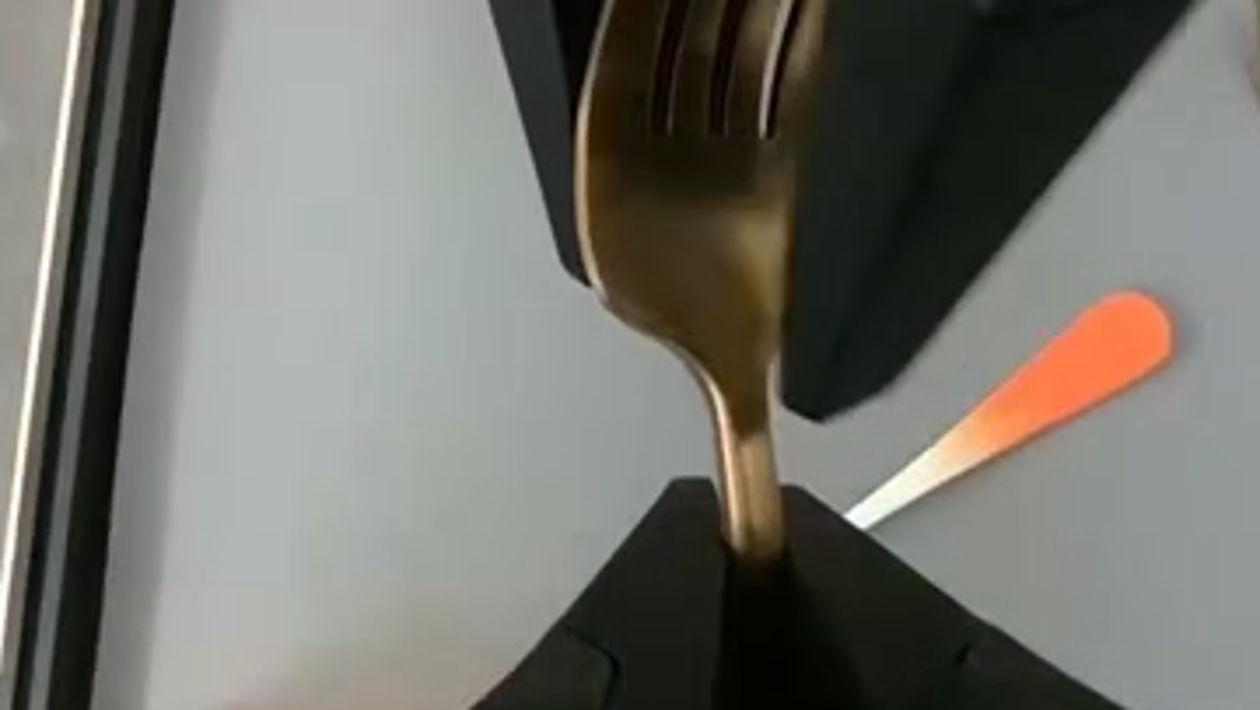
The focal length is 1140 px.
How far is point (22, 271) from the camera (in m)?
1.40
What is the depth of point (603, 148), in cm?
8.9
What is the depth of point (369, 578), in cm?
32.2
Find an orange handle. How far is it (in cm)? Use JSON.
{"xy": [1104, 355], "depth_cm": 26.8}
